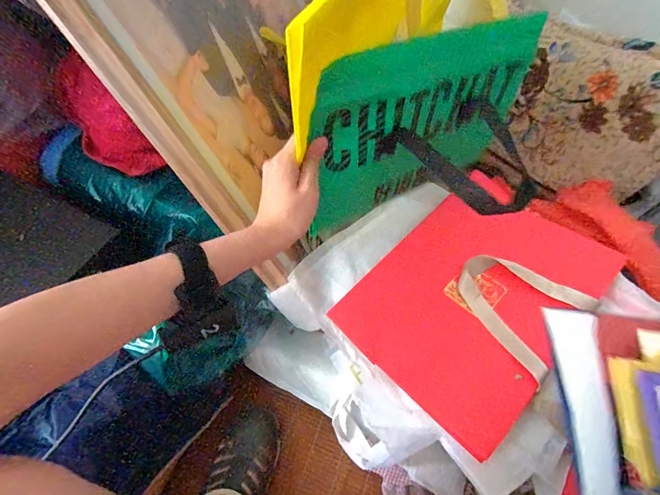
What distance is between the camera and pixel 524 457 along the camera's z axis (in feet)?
1.26

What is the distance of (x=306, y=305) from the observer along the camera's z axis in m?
0.50

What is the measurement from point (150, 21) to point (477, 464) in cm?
65.4

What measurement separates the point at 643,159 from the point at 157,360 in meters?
0.89

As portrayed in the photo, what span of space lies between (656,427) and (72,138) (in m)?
0.76

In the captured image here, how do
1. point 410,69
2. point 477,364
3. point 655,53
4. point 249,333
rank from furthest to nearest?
point 655,53, point 249,333, point 477,364, point 410,69

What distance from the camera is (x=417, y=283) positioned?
19.98 inches

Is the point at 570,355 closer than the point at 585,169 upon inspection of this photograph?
Yes

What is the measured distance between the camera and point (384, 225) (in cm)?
53.8

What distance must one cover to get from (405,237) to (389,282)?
75 mm

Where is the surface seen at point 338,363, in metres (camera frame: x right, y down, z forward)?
(0.013, 0.178, 0.541)

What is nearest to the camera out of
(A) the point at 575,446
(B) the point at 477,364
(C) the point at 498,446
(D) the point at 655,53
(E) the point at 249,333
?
(A) the point at 575,446

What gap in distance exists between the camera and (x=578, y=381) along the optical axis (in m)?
0.28

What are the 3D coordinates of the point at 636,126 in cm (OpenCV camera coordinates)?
(54.1, -21.3, 62.6)

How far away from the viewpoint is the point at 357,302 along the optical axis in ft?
1.62

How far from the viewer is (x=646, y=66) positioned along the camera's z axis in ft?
2.08

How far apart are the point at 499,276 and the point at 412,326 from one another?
14.0cm

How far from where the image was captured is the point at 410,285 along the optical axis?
19.94 inches

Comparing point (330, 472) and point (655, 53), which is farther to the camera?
point (655, 53)

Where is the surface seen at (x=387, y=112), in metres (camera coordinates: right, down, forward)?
(0.059, -0.138, 0.363)

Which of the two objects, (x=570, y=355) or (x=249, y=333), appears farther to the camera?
(x=249, y=333)

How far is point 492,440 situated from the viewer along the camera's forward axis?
39.7 cm

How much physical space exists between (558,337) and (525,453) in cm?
16.6
